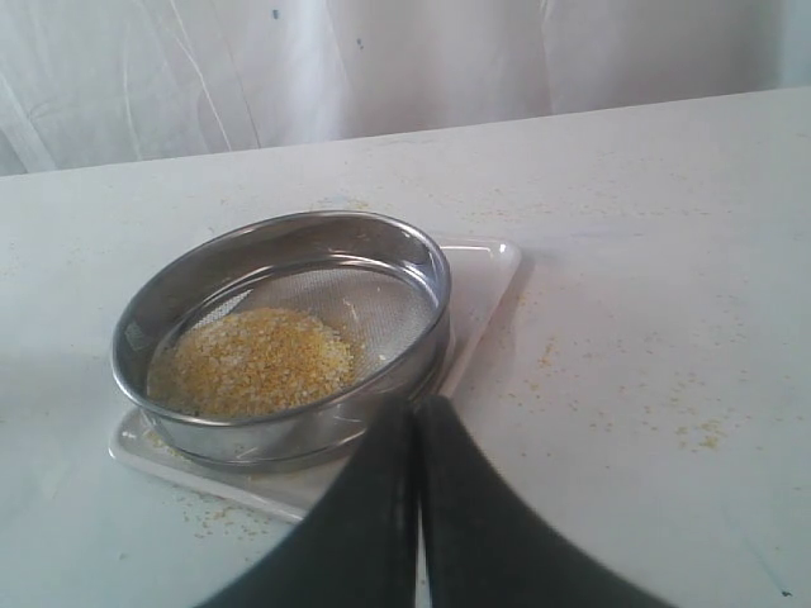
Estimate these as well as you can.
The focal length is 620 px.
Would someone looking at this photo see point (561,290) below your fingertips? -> No.
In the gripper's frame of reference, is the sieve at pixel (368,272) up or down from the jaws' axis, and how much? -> Down: 8.7 cm.
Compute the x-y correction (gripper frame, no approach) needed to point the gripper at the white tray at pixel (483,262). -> Right: 6.2 cm; down: 7.9 cm.
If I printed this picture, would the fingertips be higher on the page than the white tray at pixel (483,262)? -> No.
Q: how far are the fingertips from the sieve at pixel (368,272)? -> 35.2 cm.
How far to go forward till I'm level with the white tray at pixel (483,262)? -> 34.0 cm.
